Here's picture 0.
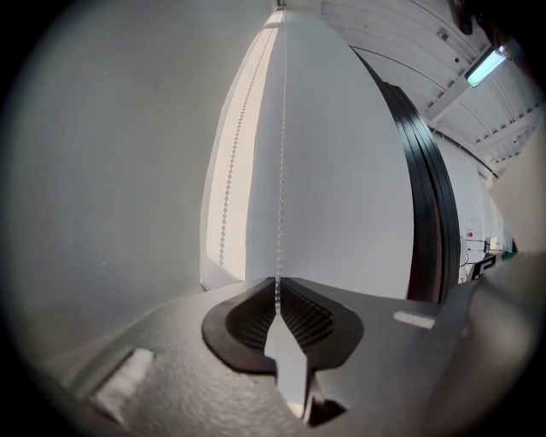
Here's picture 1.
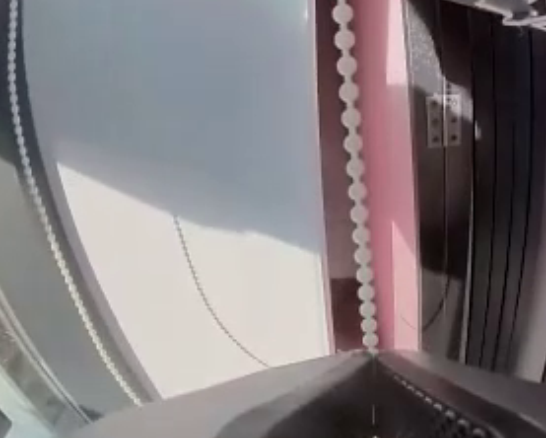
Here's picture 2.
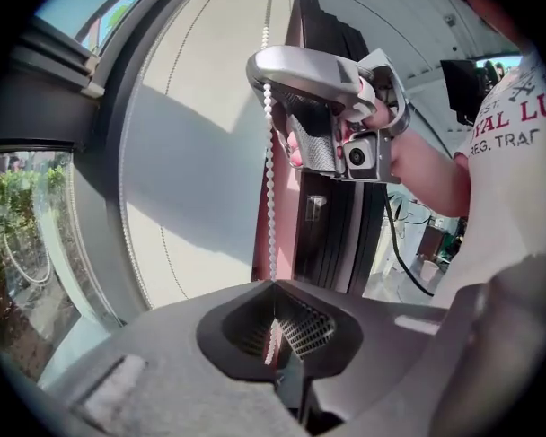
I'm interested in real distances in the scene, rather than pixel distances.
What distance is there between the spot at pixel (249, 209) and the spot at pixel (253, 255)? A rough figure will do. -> 9 cm
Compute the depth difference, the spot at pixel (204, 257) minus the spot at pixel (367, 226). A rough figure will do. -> -25 cm
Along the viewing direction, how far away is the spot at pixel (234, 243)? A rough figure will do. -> 23 cm
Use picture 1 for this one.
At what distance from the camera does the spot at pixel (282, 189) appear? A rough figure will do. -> 25 cm
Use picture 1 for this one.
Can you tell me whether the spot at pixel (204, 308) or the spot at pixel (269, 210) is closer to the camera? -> The spot at pixel (269, 210)
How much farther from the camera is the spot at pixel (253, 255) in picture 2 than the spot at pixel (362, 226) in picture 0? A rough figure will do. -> 12 cm
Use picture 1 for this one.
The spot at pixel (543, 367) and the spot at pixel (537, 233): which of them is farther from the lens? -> The spot at pixel (543, 367)
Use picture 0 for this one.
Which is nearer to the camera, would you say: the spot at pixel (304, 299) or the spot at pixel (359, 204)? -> The spot at pixel (304, 299)
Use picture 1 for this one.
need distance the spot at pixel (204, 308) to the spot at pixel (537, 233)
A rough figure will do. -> 52 cm
